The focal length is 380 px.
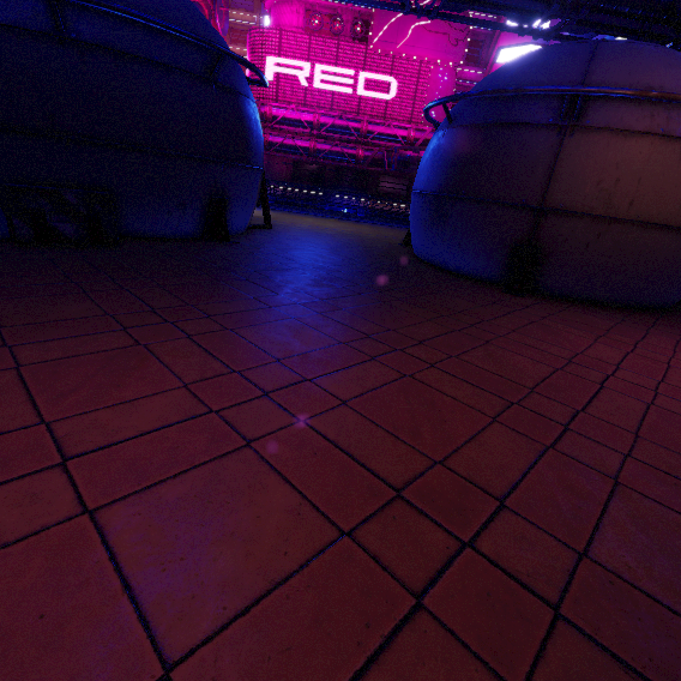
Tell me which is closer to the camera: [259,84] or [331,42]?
[259,84]

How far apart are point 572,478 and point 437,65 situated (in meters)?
47.3

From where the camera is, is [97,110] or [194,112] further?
[194,112]

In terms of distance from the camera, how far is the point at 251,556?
1751mm

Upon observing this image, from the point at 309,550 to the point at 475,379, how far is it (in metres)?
2.57

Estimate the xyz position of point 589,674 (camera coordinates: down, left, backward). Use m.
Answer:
(1.29, -0.96, -1.47)

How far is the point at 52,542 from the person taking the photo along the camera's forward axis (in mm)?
1702

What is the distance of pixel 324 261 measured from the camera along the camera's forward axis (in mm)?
8400

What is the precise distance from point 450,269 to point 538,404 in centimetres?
650

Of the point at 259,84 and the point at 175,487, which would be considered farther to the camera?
the point at 259,84

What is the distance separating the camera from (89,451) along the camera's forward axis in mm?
2238

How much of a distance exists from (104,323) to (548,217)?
25.4ft

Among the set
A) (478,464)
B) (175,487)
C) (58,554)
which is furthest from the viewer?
(478,464)

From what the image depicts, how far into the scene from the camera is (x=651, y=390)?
4144mm

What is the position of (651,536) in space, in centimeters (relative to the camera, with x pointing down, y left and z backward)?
(112, -178, -216)

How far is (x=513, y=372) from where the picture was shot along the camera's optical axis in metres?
4.11

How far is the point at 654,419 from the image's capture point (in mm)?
3517

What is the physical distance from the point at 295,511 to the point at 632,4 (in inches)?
807

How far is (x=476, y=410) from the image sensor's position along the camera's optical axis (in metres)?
3.24

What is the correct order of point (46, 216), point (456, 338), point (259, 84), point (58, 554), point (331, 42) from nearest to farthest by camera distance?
point (58, 554) < point (456, 338) < point (46, 216) < point (259, 84) < point (331, 42)

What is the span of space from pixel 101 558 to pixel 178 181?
25.8 ft

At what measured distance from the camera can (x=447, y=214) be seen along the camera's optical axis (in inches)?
352

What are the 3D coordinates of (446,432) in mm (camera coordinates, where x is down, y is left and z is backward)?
(694, -804, -2881)
